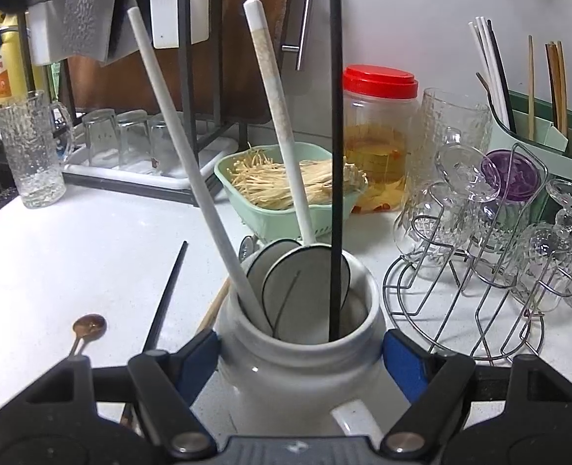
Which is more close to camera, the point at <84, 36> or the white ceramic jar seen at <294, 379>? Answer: the white ceramic jar seen at <294, 379>
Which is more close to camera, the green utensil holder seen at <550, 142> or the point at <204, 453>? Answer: the point at <204, 453>
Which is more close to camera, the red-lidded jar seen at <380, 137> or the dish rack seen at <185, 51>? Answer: the dish rack
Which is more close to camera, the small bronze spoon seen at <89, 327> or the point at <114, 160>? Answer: the small bronze spoon seen at <89, 327>
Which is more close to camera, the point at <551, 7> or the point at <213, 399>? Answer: the point at <213, 399>
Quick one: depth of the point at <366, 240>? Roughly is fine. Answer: ~40 cm
